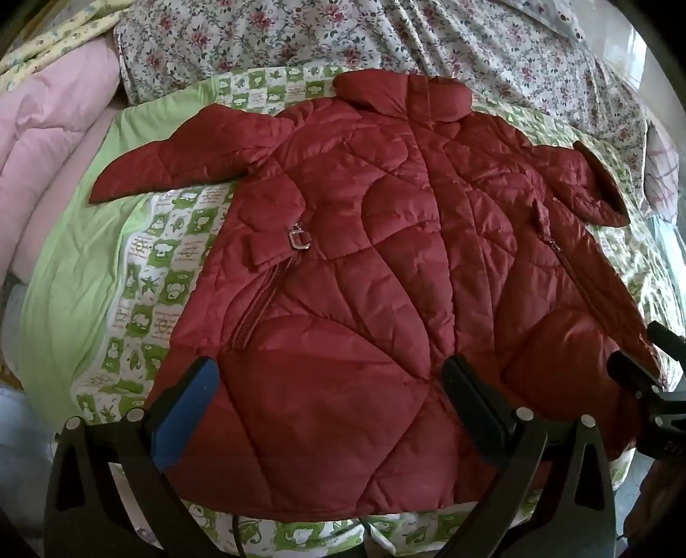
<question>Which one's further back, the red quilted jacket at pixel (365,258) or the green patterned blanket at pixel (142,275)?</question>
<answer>green patterned blanket</answer>
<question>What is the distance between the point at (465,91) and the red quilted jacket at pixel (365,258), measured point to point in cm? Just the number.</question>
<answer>43.4</answer>
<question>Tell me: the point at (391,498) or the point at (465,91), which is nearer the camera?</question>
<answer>point at (391,498)</answer>
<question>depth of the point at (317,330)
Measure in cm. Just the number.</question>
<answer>18.7</answer>
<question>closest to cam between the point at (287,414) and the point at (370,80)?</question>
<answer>point at (287,414)</answer>
